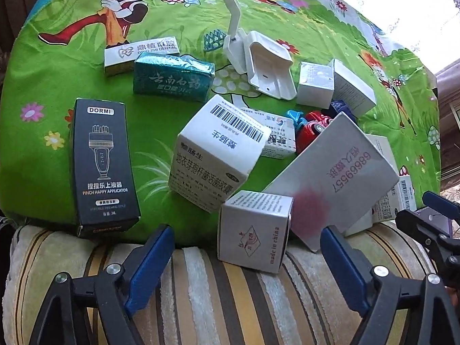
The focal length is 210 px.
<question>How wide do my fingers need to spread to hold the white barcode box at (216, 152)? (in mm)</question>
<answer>about 39 mm</answer>
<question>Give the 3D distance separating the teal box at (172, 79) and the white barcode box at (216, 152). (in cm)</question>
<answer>about 9.7 cm</answer>
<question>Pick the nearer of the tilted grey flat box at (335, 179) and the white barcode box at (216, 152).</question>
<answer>the white barcode box</answer>
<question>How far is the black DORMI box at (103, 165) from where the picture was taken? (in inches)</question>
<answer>about 3.9 in</answer>
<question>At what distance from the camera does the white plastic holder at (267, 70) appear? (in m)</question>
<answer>about 0.226 m</answer>
